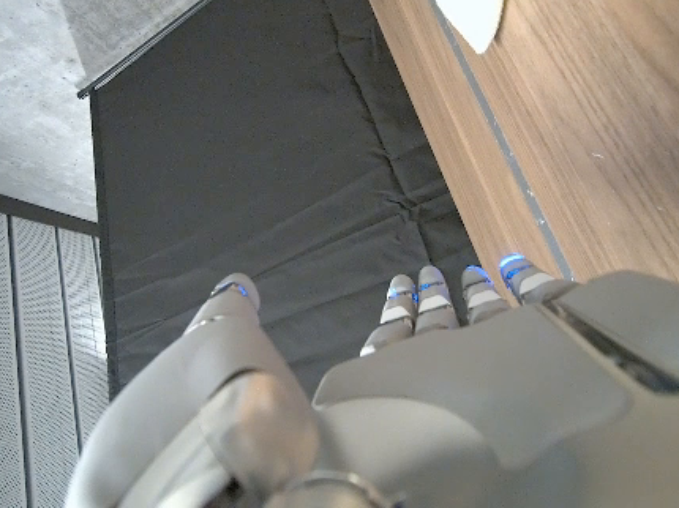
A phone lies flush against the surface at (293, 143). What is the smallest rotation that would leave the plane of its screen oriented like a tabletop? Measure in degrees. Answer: About 81 degrees.
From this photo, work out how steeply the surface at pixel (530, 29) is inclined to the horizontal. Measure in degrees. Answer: About 0 degrees.
